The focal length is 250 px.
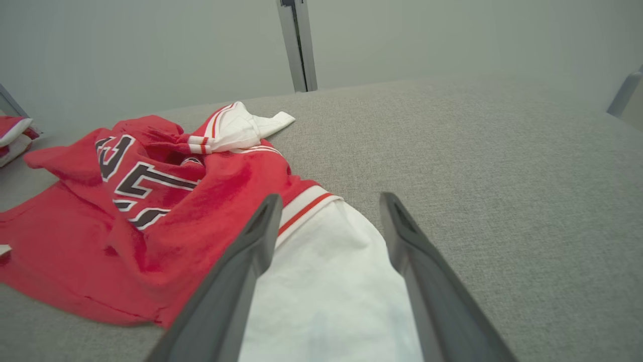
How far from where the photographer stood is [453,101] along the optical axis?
1.098ft

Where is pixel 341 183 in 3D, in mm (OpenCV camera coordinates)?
(19, 3, 231)

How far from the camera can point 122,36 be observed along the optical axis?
0.678 m

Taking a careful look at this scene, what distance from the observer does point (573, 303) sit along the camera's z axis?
14.3cm

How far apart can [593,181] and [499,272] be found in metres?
0.140

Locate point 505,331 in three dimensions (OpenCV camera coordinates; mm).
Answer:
(108, 88, 140)

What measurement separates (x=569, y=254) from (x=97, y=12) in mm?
1046

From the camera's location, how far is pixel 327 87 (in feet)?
2.533

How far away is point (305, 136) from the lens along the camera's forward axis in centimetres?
30.0

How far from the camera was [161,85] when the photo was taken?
0.768m

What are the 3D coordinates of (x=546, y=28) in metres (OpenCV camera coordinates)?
(0.623, -0.418, 0.650)

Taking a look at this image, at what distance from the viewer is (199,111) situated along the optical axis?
410 mm

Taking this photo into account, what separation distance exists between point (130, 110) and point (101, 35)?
0.229 meters

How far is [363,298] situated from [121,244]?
16.8 centimetres

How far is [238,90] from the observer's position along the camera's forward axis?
2.567 ft

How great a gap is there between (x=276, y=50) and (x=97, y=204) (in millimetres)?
626

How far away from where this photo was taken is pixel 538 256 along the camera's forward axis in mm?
166

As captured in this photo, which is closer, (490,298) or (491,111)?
(490,298)

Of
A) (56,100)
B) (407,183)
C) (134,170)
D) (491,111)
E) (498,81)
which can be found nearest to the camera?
(134,170)

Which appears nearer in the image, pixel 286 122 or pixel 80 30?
pixel 286 122

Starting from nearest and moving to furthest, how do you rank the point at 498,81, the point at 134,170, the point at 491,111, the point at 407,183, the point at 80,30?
1. the point at 134,170
2. the point at 407,183
3. the point at 491,111
4. the point at 498,81
5. the point at 80,30

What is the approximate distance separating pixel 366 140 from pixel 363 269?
0.507 ft
